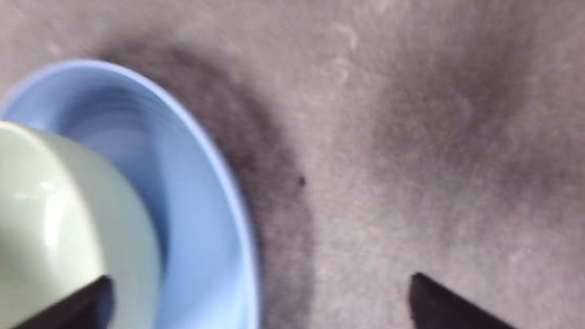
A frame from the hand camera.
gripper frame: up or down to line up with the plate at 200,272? It's down in the gripper's frame.
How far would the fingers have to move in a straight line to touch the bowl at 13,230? Looks like 19.0 centimetres.
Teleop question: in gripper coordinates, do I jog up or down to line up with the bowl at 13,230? You'd move down.
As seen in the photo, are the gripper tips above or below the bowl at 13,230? In the photo, the gripper tips are below the bowl at 13,230.
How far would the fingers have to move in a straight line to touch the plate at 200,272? Looks like 9.5 centimetres.
